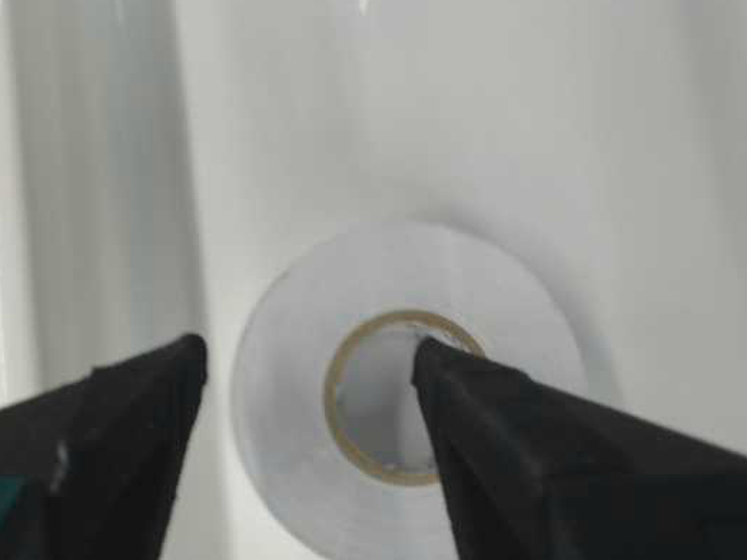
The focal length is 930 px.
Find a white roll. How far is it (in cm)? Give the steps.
Pixel: (334, 449)
Endpoints: (288, 529), (493, 246)
Span in pixels = √((493 − 288)² + (529 − 246)²) = 349 px
Real span ≈ 7.4 cm
Depth = focal length × real span ÷ span in pixels = 930 × 7.4 ÷ 349 = 19.7 cm
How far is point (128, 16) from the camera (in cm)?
21.9
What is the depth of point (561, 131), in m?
0.231
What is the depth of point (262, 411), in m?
0.193
